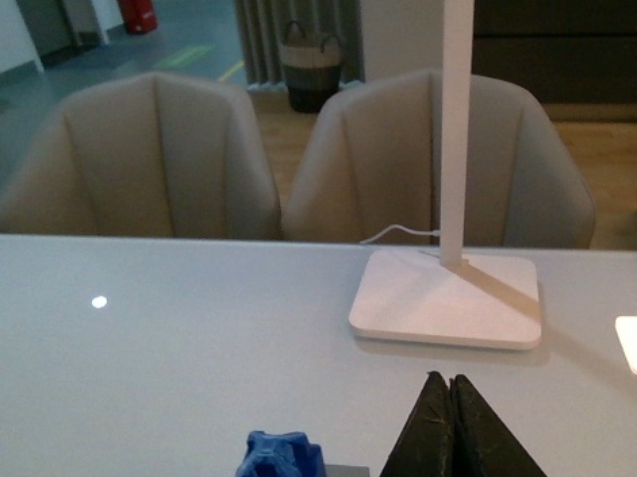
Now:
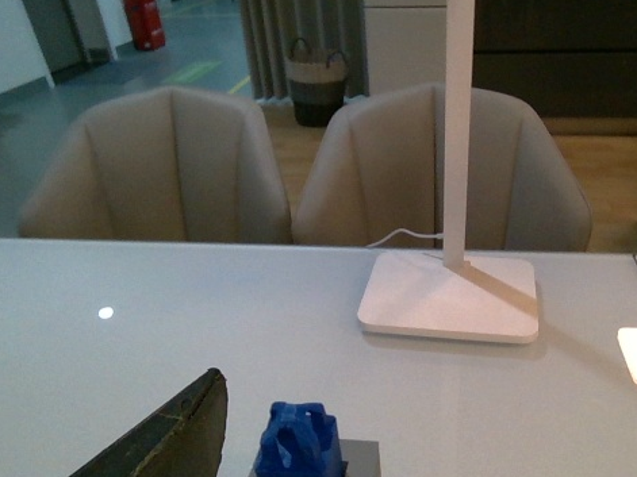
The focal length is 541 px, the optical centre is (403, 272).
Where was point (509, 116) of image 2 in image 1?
[509, 105]
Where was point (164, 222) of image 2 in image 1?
[149, 215]
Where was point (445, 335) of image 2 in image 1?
[442, 340]
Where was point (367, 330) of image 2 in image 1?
[359, 335]
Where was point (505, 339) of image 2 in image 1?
[505, 345]
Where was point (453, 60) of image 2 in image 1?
[451, 46]
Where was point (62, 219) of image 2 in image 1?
[41, 213]
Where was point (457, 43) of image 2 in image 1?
[455, 28]
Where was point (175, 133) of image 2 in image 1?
[159, 122]
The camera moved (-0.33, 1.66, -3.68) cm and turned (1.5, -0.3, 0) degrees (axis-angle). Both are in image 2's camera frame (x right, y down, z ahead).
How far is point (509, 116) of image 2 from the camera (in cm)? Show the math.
In image 1: (509, 105)
Lens distortion: small
Corrected for the turn = (509, 105) rotated by (-1.5, 0.3, 0) degrees = (511, 120)
Disparity in y = 120 - 116 = 4 px, too small to triangulate
Depth ≈ 90.6 cm
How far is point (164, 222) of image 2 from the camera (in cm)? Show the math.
In image 1: (149, 215)
Lens distortion: small
Corrected for the turn = (149, 215) rotated by (-1.5, 0.3, 0) degrees = (153, 229)
Disparity in x = 153 - 164 = -11 px
Pixels from centre = 153 - 403 = -250 px
Depth = (focal length · move right - pixels from centre · move ahead) / disparity = (541 · (-0.33) - (-250) · (-3.68)) / (-11) = (-178.53 - 920) / (-11) = -1098.53 / (-11) = 99.9 cm
